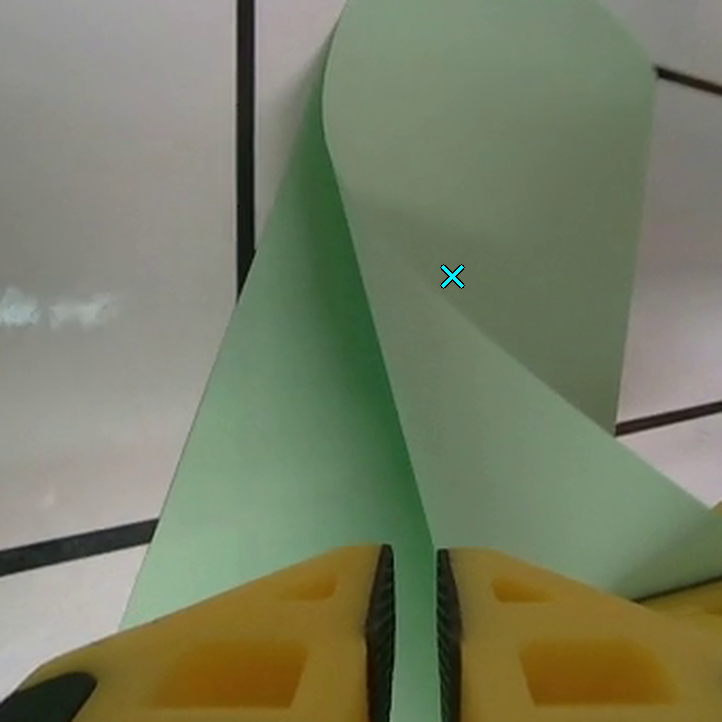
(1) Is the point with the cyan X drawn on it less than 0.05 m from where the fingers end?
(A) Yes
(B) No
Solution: B
